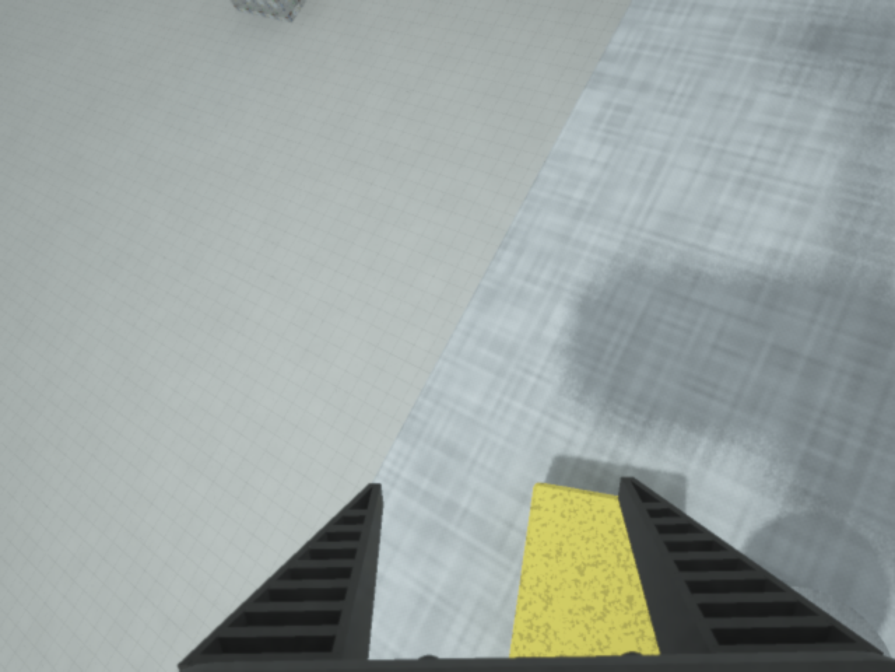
Point the gripper at the sponge at pixel (578, 580): going by the camera picture, up or down?
down

I need the offset from my fingertips to the surface at (546, 200) along my own left/right, up/down and forward/back axes. Report lengths in mm.
right by 45 millimetres / up by 21 millimetres / forward by 228 millimetres

Should the hand be moved left or right to match up with the sponge at pixel (578, 580)?
right

Is the target, the surface at (639, 420), left or right of where the fingers are?
right

How far am I from the surface at (705, 396), measured at the fingertips? Report lengths in mm.
approximately 173 millimetres

How far must you still advance to be level with the sponge at pixel (578, 580)? Report lengths in mm.
approximately 51 millimetres

By how much should the gripper move forward to bring its tips level with the surface at (639, 420)? Report lengths in mm.
approximately 117 millimetres

